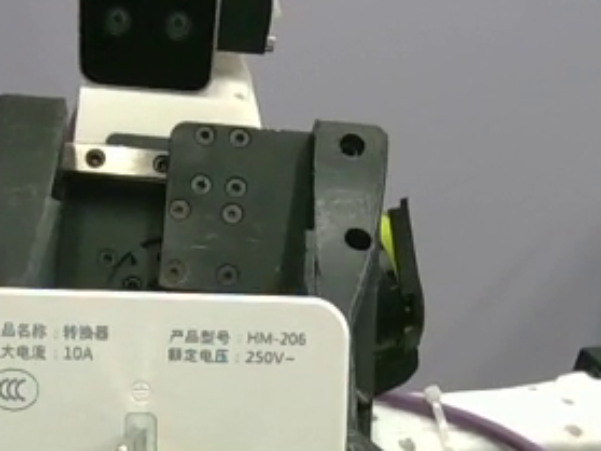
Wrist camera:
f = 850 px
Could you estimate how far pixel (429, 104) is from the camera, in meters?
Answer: 0.692 m
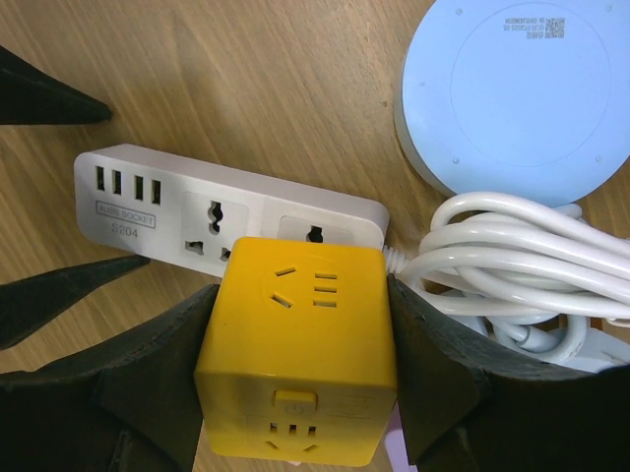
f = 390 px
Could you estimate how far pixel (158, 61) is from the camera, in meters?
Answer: 0.210 m
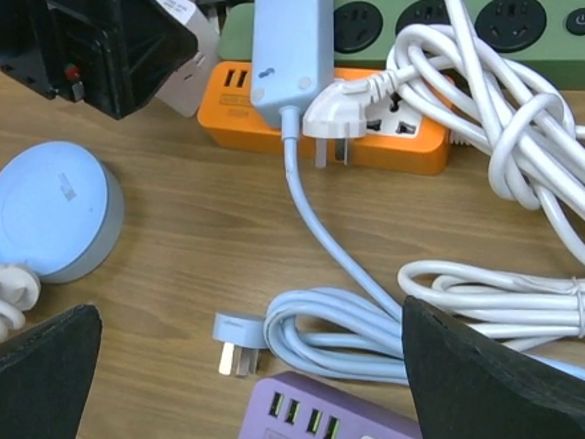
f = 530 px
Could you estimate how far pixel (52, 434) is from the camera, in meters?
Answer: 0.115 m
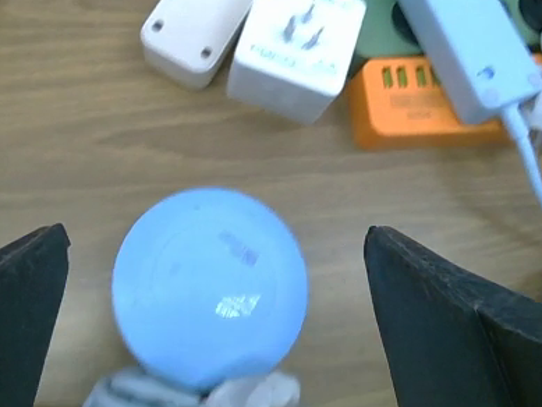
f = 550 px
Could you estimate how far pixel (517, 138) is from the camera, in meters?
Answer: 0.311 m
